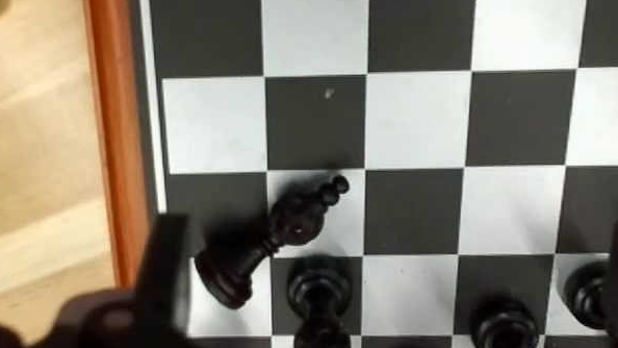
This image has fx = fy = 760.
The surface at (367, 142) is how far from the surface at (144, 26)? (Unit: meters) -> approximately 0.097 m
Find the distance between the surface at (240, 256) and the camera. (Unit: meters) -> approximately 0.300 m
What depth does the camera see the surface at (499, 342) at? (Unit: meters) -> approximately 0.320 m
I'd like the distance from the camera to the surface at (20, 147). (Unit: meters) -> approximately 0.322 m
